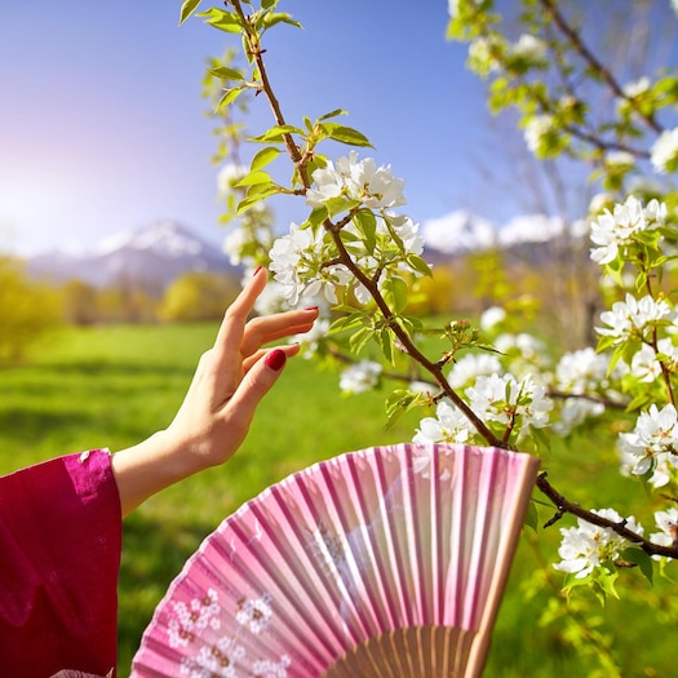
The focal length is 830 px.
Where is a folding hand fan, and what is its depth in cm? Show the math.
Pixel: (353, 568)
Opposite edges: (136, 657), (527, 503)
Size in pixels = √((527 - 136)² + (657 - 503)²) = 420 px
Physical size ≈ 29.0 cm
Distance from the camera = focal length × physical size / size in pixels = 830 × 29.0 / 420 = 57.3 cm
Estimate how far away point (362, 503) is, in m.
0.585
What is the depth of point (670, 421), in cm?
71.6
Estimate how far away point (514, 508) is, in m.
0.541
